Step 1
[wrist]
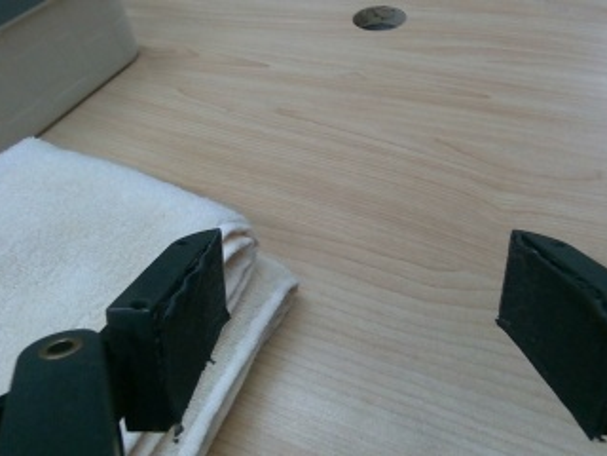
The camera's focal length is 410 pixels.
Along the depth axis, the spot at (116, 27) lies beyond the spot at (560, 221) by 130 mm.
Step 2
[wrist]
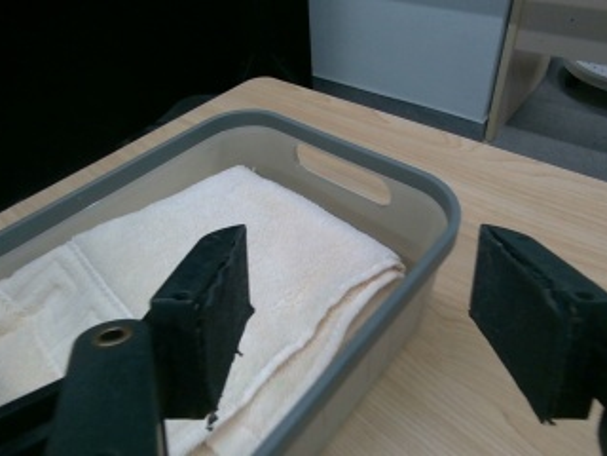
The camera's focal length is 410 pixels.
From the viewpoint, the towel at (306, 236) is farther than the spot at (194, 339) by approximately 175 mm.
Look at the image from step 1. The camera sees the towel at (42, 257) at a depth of 173 mm.
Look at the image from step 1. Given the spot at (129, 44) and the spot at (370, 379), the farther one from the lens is the spot at (129, 44).
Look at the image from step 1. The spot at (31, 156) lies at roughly 201 mm from the camera.
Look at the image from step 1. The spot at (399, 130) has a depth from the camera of 271 mm.
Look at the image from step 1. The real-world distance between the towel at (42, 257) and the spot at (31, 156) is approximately 58 mm.
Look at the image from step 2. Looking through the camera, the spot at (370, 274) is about 217 mm away.
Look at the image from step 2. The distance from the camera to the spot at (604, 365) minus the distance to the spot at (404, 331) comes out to -163 mm.
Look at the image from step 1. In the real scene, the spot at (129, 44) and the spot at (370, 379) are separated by 336 mm, point to point.
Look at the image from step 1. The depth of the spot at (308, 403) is 169 mm.
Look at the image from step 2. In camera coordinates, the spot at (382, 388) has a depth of 232 mm.
